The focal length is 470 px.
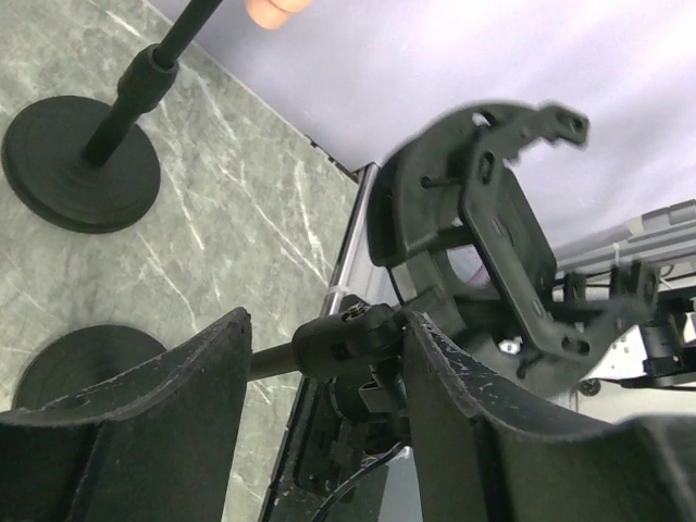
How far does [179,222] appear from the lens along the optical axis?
407 mm

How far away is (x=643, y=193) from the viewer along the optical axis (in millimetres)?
567

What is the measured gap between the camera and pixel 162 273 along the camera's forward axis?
384 millimetres

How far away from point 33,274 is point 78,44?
7.91 inches

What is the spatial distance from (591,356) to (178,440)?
153mm

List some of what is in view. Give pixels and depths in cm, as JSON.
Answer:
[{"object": "empty black shock-mount holder", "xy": [476, 216], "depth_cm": 16.3}]

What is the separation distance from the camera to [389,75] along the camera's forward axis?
500 mm

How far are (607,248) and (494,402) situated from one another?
626 mm

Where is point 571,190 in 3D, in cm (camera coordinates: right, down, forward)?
(27.6, -8.7, 57.9)

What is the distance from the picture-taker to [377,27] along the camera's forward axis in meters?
0.459

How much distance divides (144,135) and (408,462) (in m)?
0.422

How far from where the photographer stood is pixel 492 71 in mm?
471

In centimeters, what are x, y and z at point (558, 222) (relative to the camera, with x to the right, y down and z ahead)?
(28.3, -5.2, 63.1)

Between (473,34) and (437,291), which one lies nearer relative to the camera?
(437,291)

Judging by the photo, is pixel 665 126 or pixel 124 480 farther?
pixel 665 126

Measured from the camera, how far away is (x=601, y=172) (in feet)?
1.794

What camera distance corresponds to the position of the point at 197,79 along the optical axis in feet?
1.507

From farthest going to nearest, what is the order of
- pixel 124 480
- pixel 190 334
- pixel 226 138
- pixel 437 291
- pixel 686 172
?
pixel 686 172 → pixel 226 138 → pixel 190 334 → pixel 437 291 → pixel 124 480
